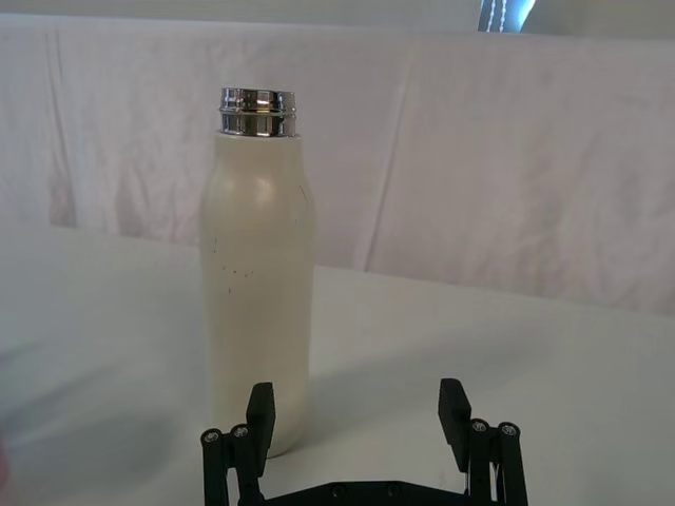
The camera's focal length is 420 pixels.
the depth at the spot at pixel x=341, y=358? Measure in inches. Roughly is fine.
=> 15
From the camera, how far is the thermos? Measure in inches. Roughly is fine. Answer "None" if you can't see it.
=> 9
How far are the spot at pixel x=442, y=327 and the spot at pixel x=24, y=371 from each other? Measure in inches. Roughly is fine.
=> 15
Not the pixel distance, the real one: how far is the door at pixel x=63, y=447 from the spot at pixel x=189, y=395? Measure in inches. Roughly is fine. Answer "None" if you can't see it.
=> None
